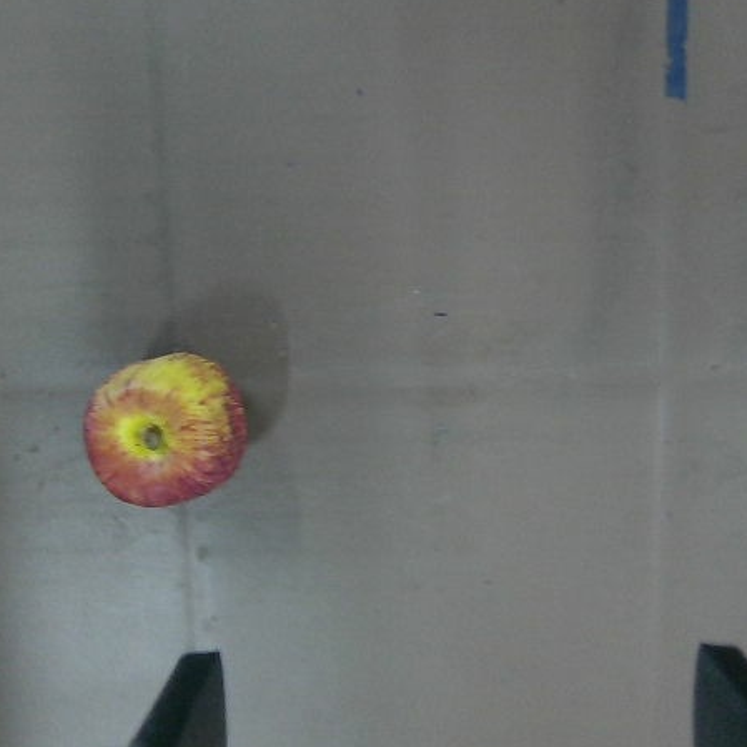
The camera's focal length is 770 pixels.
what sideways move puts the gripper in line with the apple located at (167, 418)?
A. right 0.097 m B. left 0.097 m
B.
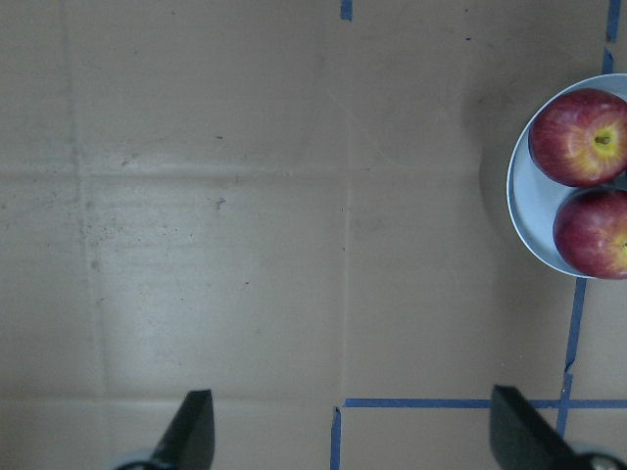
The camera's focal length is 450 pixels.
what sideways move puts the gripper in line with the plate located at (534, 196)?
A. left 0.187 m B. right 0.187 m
B.
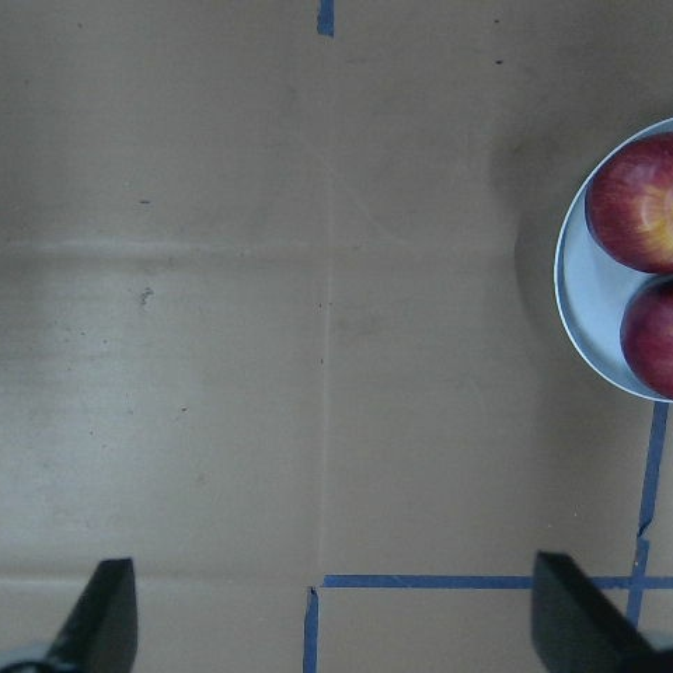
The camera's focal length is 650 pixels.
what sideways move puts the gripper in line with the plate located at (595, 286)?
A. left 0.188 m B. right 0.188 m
B.
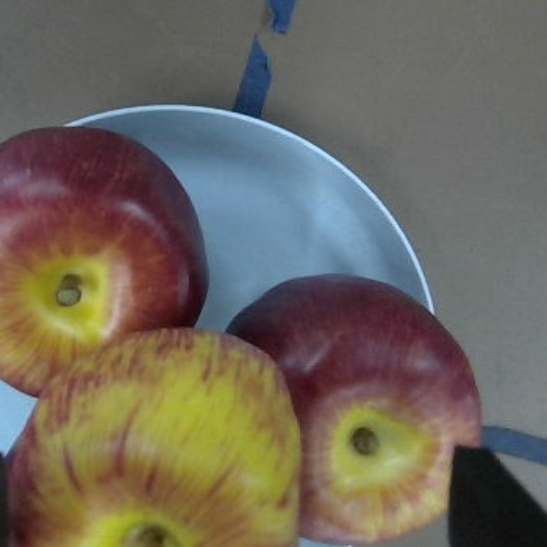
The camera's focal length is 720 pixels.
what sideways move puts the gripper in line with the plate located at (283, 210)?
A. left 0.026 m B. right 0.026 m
B.
